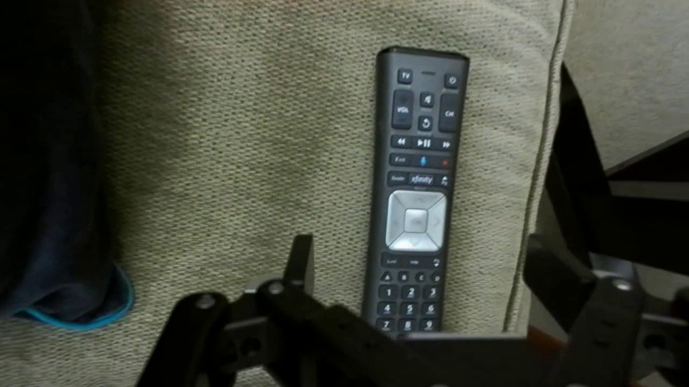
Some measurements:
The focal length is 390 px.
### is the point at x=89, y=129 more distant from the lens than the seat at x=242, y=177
nope

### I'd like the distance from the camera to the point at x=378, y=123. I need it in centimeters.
~21.6 centimeters

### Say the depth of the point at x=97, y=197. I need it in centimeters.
~19.8 centimeters

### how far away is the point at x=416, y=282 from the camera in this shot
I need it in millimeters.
~223 millimeters

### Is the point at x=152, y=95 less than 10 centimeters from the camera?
nope

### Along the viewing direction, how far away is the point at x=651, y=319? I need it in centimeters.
~11.1 centimeters

